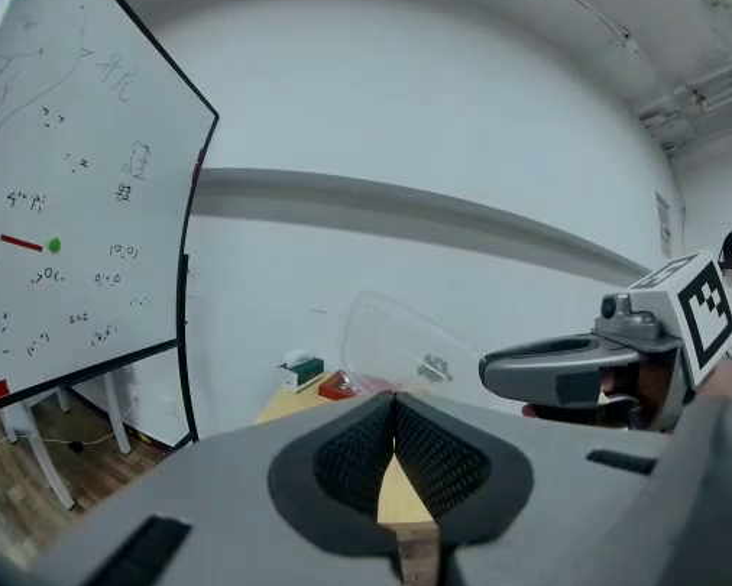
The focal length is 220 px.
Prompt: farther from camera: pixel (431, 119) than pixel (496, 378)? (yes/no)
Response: yes

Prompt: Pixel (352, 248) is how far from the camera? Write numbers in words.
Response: eighty-five centimetres

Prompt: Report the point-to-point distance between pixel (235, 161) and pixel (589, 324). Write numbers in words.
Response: one hundred ninety-five centimetres

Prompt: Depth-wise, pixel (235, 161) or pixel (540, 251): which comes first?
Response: pixel (235, 161)

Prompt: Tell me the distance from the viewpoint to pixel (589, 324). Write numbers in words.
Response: ninety-three centimetres

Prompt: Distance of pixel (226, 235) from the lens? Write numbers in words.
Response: eighty-three centimetres

